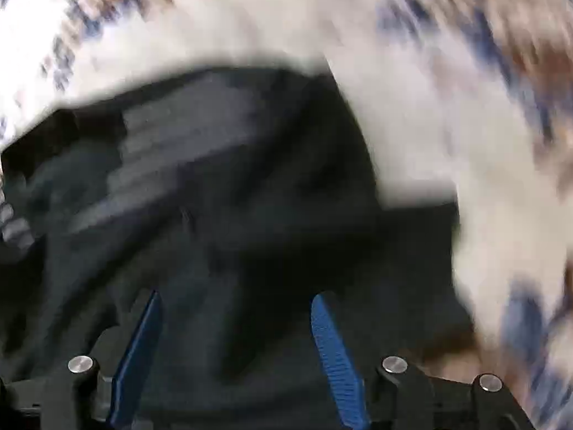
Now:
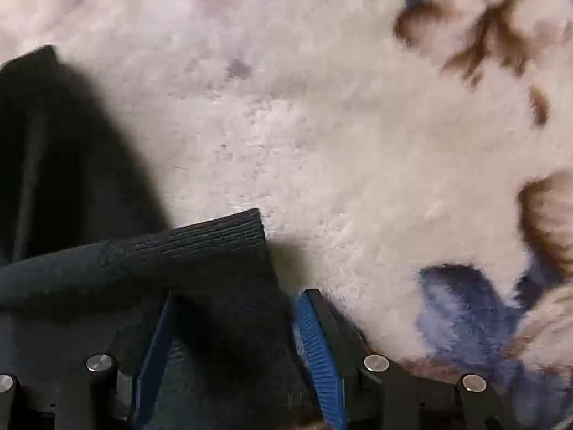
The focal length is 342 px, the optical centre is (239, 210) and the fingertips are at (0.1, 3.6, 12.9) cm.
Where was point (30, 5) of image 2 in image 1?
[282, 7]
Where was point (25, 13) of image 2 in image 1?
[276, 11]
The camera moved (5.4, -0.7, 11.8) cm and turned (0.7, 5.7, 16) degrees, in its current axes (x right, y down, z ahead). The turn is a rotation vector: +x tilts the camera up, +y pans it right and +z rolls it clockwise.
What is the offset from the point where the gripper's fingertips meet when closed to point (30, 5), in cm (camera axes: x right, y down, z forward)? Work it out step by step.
Match in image 1: (282, 7)
Lens distortion: too large to triangulate
Depth ~ 15.9 cm
Right of the camera ~ -13.4 cm
Down from the camera ~ -13.1 cm
From the fingertips = (right, down, depth) - fingertips = (-13.4, -13.1, 15.9) - (0.1, 3.6, 12.9) = (-13.5, -16.7, 3.0) cm
Between the fingers? no
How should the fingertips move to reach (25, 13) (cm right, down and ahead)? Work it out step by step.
Match in image 1: (276, 11)
Lens distortion: too large to triangulate
Depth ~ 15.9 cm
Right of the camera ~ -13.7 cm
Down from the camera ~ -12.6 cm
From the fingertips = (right, down, depth) - fingertips = (-13.7, -12.6, 15.9) - (0.1, 3.6, 12.9) = (-13.8, -16.2, 3.0) cm
Between the fingers? no
